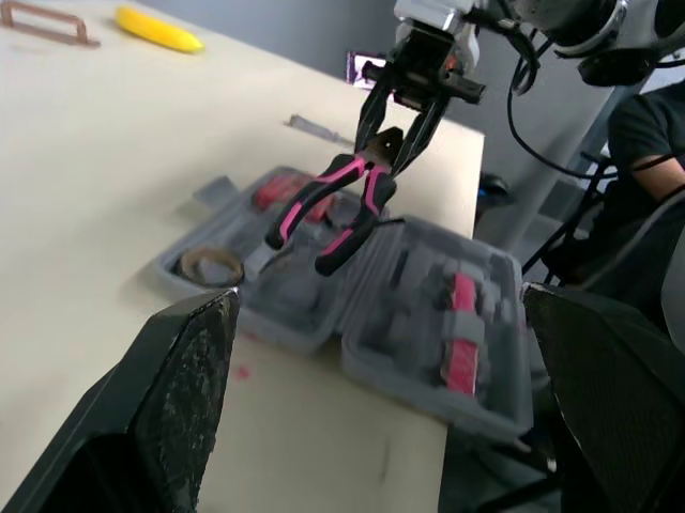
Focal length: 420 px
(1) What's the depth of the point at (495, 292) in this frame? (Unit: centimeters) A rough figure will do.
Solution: Maybe 33 cm.
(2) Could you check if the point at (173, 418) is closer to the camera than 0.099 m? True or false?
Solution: True
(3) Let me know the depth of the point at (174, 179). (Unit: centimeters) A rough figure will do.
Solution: 36 cm.
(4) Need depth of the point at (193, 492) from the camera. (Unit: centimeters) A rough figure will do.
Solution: The depth is 7 cm.
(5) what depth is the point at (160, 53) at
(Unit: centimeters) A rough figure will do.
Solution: It's roughly 65 cm from the lens.
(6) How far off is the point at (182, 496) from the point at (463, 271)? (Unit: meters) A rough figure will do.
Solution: It's about 0.30 m.
